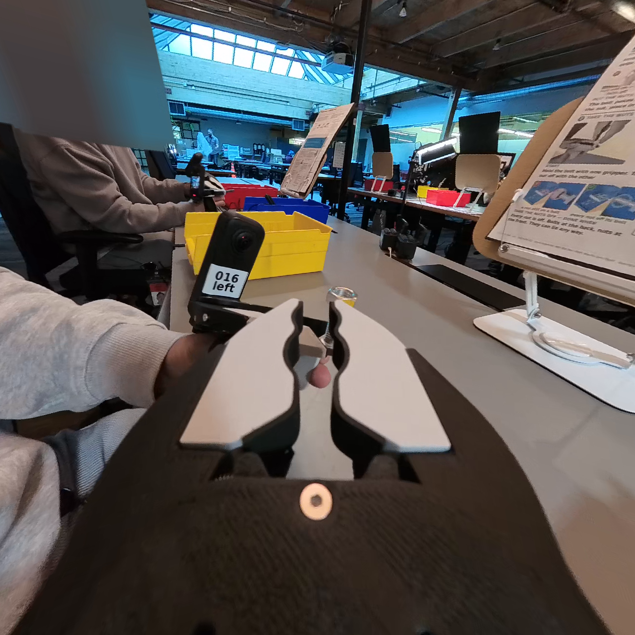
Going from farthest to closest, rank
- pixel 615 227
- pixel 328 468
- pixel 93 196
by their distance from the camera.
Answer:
pixel 93 196 > pixel 615 227 > pixel 328 468

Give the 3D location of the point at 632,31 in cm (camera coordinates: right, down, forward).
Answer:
(519.7, -472.3, 439.5)

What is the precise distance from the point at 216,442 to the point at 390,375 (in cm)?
5.3

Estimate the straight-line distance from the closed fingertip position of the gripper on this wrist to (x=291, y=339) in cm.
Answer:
4.9

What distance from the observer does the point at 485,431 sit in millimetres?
68

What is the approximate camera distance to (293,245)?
1.852 feet

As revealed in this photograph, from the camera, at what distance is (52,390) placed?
0.854ft

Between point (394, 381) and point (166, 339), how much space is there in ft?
0.784

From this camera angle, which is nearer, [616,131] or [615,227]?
[615,227]

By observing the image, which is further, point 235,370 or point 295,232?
point 295,232

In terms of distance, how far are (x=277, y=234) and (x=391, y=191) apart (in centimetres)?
250.0

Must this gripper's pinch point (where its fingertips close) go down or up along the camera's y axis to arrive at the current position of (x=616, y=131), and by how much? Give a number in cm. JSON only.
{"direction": "up", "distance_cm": 22.0}

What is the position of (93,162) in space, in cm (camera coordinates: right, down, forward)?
(-66.3, -45.9, 78.8)

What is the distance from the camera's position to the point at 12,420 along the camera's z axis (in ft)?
1.017

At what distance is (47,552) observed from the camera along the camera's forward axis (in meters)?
0.191

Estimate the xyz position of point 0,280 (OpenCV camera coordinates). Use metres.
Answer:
(-0.316, -0.037, 0.265)

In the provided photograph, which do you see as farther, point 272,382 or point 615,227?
point 615,227

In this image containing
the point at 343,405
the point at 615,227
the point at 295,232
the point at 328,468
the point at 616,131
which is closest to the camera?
the point at 343,405

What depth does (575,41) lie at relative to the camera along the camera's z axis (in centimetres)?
468.8

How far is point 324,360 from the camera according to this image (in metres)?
0.311

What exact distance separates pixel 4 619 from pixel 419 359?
0.944ft

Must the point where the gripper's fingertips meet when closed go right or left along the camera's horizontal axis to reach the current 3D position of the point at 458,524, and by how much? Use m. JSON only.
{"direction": "right", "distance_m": 0.026}

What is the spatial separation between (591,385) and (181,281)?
68.3 centimetres

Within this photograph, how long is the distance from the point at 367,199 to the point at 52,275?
9.309 feet

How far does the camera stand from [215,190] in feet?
3.076

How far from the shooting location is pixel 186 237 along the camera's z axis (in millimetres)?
633

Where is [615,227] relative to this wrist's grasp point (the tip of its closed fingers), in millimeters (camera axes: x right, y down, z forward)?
(342, -96, 159)
